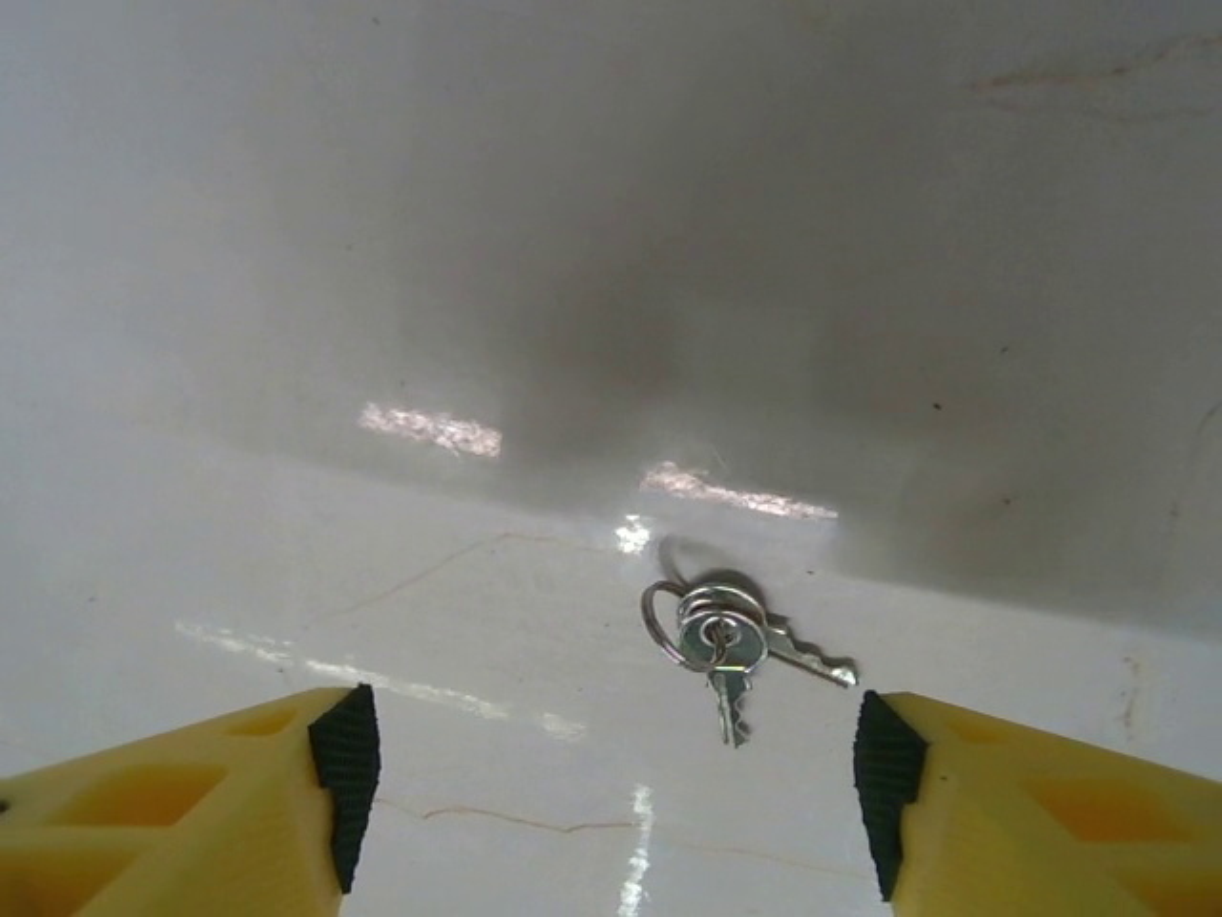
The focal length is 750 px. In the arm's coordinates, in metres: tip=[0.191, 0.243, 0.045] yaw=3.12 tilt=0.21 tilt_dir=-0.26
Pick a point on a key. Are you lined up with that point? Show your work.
Key: at (728, 640)
Where the gripper would land: (656, 592)
Gap right in the image: about 0.012 m
Gap up in the image: about -0.007 m
Image right, in the arm's axes = (cos(yaw), sin(yaw)) = (cos(3.12), sin(3.12)) = (-1.000, 0.022)
Image up, in the arm's axes = (-sin(yaw), cos(yaw)) = (-0.022, -1.000)
Move = gap right * image right + gap up * image up = 0.012 * (-1.000, 0.022) + (-0.007) * (-0.022, -1.000) = (-0.012, 0.007) m
Target = tip + move = (0.191, 0.243) + (-0.012, 0.007) = (0.179, 0.250) m
Distance to move = sqrt((-0.012)^2 + 0.007^2) = 0.014 m
Lined up (within 0.02 m)? 0.014 < 0.02, so yes
